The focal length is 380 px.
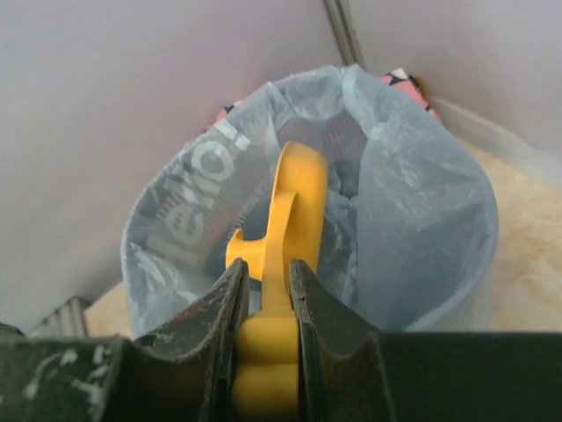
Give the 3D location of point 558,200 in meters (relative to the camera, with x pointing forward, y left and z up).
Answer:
(0.485, -0.360, 0.013)

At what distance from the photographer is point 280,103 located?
1.068 feet

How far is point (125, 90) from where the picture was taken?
1.917 ft

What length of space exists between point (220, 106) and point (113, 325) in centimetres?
43.6

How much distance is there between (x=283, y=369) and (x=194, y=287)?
0.657ft

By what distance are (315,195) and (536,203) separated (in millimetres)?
427

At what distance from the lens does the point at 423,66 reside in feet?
2.05

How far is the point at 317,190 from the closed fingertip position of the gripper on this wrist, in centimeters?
7.5

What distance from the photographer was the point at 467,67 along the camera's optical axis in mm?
543

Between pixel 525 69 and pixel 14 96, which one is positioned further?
pixel 14 96

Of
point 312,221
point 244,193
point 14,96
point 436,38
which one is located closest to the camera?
point 312,221

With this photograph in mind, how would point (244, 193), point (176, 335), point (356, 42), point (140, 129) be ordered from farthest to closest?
point (356, 42)
point (140, 129)
point (244, 193)
point (176, 335)

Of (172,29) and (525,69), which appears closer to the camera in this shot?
(525,69)

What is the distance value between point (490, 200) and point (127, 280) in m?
0.25

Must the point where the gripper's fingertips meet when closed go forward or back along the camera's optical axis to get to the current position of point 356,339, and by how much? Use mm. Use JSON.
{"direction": "back", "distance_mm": 71}

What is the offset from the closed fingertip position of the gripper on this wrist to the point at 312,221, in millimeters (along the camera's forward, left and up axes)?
(55, -20, 16)

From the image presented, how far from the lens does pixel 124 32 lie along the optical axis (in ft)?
1.77

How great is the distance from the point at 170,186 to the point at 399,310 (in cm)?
22.2

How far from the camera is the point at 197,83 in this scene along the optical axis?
63.8 centimetres

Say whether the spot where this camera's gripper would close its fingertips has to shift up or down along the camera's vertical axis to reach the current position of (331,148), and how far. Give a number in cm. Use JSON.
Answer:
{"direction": "up", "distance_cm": 7.5}

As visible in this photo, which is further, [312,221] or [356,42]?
[356,42]

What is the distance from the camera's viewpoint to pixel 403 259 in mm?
262

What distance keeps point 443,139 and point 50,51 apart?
522 millimetres

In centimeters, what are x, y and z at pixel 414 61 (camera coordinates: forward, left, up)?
(63.6, -22.4, 25.2)

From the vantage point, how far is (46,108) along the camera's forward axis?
544mm

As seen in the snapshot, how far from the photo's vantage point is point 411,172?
0.817 feet

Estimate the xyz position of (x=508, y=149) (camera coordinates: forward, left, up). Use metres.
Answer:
(0.554, -0.335, 0.091)
